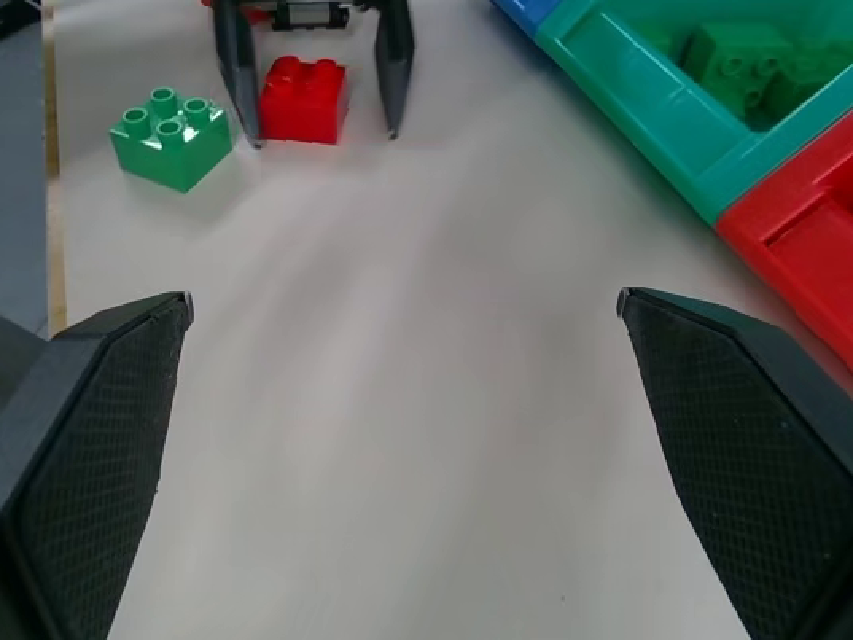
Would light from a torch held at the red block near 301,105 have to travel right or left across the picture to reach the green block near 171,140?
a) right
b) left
b
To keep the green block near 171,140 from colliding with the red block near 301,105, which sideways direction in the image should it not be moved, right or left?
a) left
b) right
b
